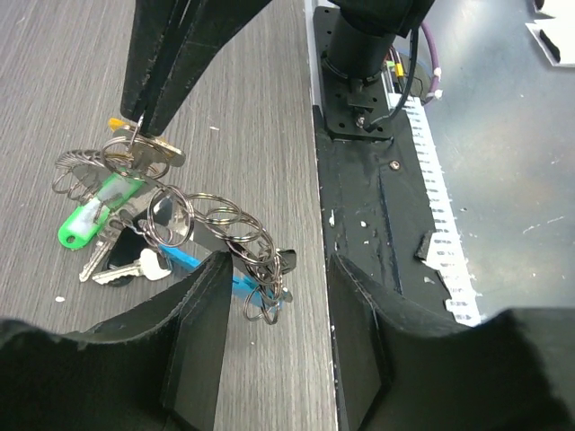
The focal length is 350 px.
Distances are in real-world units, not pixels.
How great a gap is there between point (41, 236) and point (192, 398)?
0.23 metres

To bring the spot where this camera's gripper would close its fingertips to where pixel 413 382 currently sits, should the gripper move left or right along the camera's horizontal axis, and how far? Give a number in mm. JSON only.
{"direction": "right", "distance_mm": 24}

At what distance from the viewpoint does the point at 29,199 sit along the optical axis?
0.868 feet

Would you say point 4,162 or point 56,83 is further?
point 56,83

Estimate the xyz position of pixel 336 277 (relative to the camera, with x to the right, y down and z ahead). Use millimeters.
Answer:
(18, 22, 129)

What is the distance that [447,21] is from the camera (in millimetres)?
484

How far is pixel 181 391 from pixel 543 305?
1.110 feet

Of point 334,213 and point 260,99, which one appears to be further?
point 260,99

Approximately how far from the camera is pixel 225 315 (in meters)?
0.13

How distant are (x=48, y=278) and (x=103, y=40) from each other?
0.25 m

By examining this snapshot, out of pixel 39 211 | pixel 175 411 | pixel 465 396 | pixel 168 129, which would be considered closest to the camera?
pixel 465 396

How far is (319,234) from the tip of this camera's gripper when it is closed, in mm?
151

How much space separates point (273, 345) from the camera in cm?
25.0

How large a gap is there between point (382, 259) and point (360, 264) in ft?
0.07

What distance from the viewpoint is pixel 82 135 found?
0.30m

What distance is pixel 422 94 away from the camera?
0.40m

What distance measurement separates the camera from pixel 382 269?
0.29 m

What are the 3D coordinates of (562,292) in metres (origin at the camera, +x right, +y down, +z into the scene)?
(0.249, 0.068, 0.316)

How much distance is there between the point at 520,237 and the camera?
33.5 cm

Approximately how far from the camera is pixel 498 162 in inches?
14.79

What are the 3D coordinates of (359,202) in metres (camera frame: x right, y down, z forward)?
(0.065, -0.013, 0.320)

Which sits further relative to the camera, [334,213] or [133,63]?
[334,213]

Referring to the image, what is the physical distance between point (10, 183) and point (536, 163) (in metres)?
0.50

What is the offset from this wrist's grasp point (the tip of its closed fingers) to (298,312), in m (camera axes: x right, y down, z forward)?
(0.011, 0.053, 0.115)

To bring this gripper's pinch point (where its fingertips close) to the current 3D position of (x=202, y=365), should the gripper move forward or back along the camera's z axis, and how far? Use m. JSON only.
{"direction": "back", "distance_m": 0.053}

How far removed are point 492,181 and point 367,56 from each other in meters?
0.18

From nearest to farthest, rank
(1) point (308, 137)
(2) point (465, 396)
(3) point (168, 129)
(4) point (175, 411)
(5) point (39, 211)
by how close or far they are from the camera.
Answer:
(2) point (465, 396)
(4) point (175, 411)
(5) point (39, 211)
(3) point (168, 129)
(1) point (308, 137)
